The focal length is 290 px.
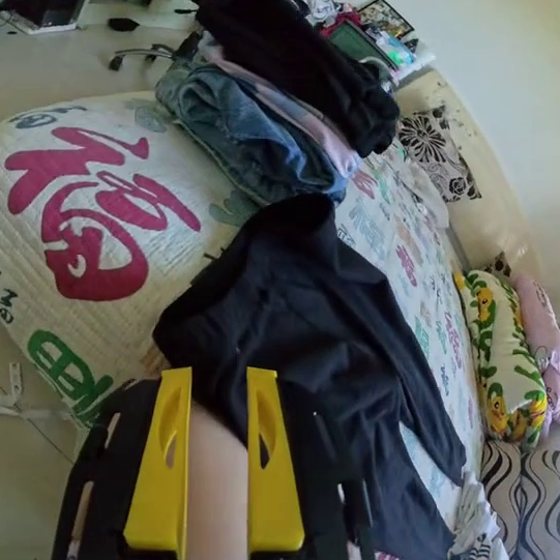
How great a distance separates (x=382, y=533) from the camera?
38.2cm

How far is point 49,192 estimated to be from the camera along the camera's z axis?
9.49 inches

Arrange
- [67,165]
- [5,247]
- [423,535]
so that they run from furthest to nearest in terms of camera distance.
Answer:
[423,535] > [67,165] > [5,247]

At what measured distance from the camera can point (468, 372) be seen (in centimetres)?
131.8

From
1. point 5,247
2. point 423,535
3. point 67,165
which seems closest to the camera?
point 5,247

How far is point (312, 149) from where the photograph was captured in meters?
0.388

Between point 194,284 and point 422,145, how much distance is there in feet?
7.582

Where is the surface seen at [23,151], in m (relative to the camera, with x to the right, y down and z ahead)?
(-0.262, -0.166, 0.231)

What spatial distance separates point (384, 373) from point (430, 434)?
316 mm

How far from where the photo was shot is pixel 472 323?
1654 mm

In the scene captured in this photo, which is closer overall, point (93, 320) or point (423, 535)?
point (93, 320)

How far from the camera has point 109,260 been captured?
0.881ft

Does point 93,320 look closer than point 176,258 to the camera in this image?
Yes

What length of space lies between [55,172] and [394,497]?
733 millimetres

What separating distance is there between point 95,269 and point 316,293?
318mm

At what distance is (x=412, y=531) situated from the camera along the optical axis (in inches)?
18.08

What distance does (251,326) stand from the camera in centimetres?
33.9

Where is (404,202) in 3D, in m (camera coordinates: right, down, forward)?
(0.665, -0.436, 1.527)

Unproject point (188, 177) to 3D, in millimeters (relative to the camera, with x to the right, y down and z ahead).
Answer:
(-123, -152, 403)

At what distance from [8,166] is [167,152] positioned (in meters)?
0.216

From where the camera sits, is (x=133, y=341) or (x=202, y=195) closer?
(x=133, y=341)

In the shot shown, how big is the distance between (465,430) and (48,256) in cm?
143.8

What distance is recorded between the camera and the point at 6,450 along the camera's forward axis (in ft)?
1.379
